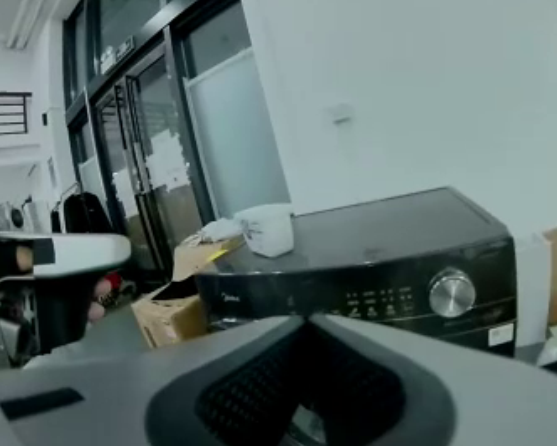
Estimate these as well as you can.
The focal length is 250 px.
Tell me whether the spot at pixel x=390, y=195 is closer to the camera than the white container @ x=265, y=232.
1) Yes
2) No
2
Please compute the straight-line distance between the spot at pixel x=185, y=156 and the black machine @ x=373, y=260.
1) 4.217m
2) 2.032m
2
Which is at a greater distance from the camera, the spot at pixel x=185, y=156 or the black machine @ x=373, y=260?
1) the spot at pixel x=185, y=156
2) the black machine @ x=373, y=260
1
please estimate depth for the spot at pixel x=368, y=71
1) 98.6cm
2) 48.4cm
1
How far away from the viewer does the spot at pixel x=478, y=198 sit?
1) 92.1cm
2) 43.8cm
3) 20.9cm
1
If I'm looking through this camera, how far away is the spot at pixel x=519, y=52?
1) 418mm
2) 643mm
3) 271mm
2
